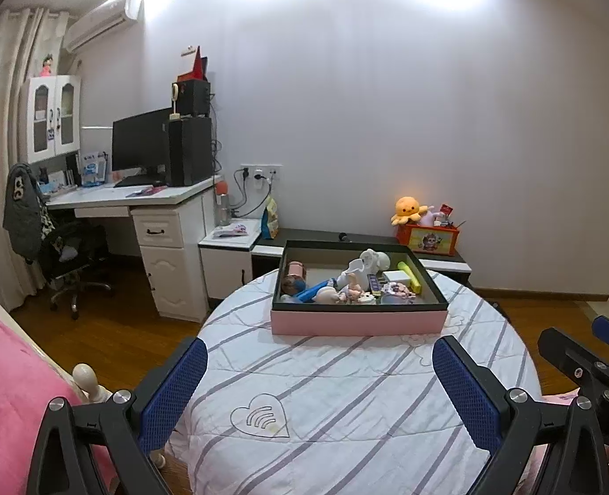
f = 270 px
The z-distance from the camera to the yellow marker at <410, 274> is 52 cm.
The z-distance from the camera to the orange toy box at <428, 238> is 137 cm.
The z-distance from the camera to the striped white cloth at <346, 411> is 27 cm.
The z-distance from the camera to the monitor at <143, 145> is 141 cm.
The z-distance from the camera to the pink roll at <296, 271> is 49 cm.
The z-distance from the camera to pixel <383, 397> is 29 cm.
